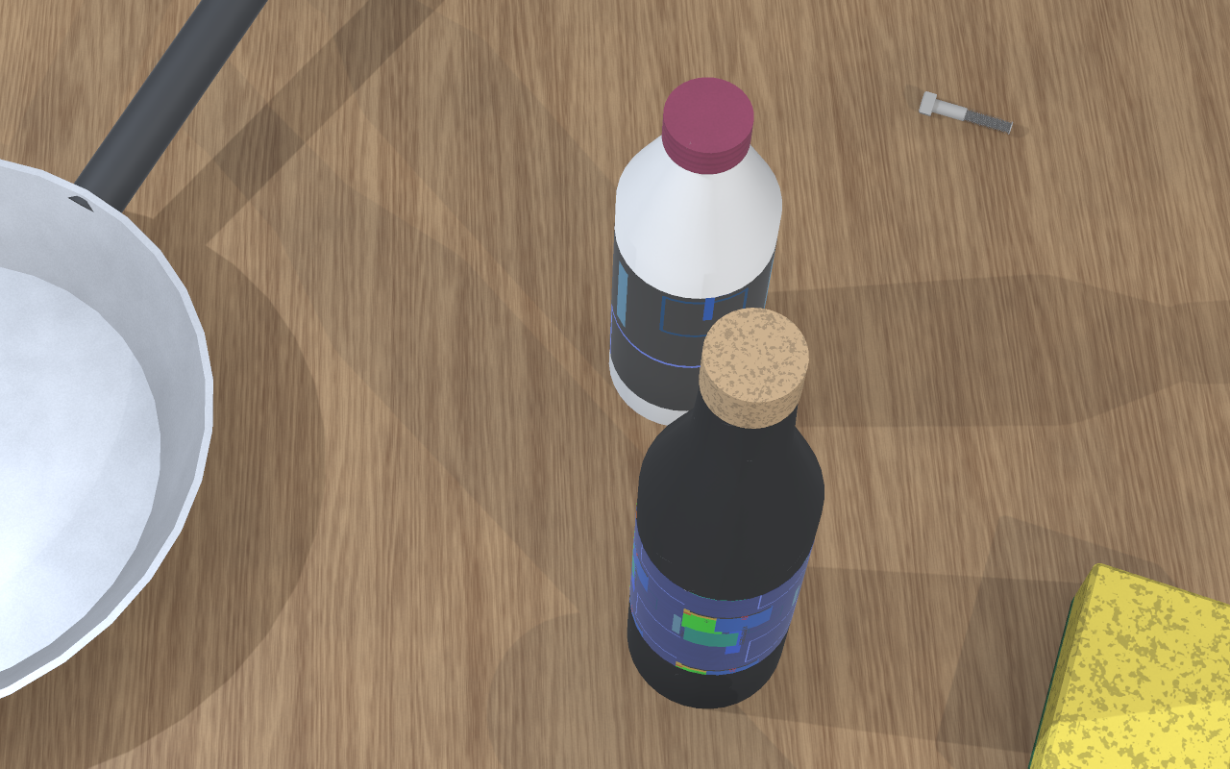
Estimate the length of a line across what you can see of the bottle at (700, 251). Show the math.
Physical span ≈ 5.7 cm
Opposite edges: (614, 247), (773, 255)
Span in the image = √((773 - 614)² + (255 - 247)²) = 159 px
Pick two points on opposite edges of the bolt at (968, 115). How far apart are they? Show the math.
Physical span ≈ 4.0 cm
Opposite edges: (922, 102), (1010, 127)
Span in the image = √((1010 - 922)² + (127 - 102)²) = 91 px
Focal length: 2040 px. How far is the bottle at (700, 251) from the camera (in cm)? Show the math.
Depth = focal length × physical span / span in the image = 2040 × 5.7 / 159 = 73.1 cm
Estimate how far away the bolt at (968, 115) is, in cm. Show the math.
Depth = focal length × physical span / span in the image = 2040 × 4.0 / 91 = 89.7 cm
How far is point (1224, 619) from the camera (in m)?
0.75
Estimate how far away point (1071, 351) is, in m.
0.84
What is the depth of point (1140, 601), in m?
0.75
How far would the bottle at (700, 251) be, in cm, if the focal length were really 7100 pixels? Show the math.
Depth = focal length × physical span / span in the image = 7100 × 5.7 / 159 = 254.5 cm
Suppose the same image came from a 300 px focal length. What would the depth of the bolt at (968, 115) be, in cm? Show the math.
Depth = focal length × physical span / span in the image = 300 × 4.0 / 91 = 13.2 cm
